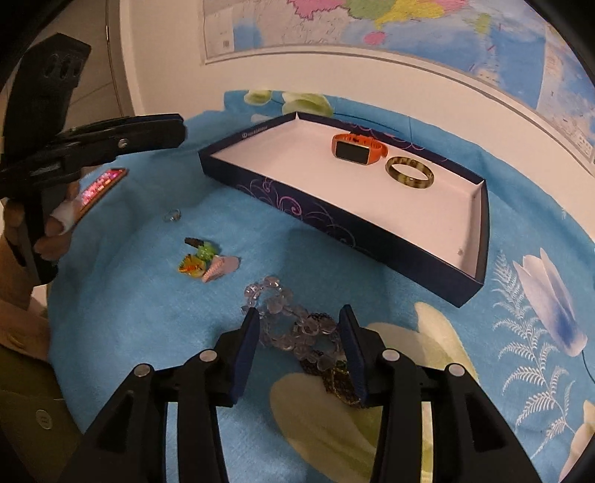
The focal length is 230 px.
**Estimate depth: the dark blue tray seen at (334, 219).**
Roughly 16.1 centimeters.

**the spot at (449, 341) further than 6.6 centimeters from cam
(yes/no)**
yes

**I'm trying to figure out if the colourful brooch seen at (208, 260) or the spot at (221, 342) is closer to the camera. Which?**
Looks like the spot at (221, 342).

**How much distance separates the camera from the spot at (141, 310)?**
Roughly 13.6 centimeters from the viewpoint.

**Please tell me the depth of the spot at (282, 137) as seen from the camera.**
30.3 centimeters, roughly.

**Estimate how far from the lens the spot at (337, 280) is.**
It's roughly 15.2 centimeters from the lens.

